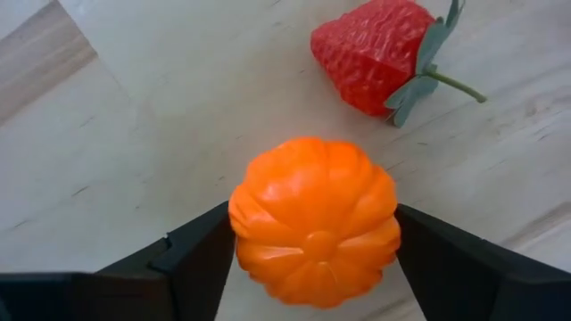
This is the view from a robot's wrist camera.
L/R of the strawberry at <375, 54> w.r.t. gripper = Right.
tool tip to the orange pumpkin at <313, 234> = 0.033 metres.
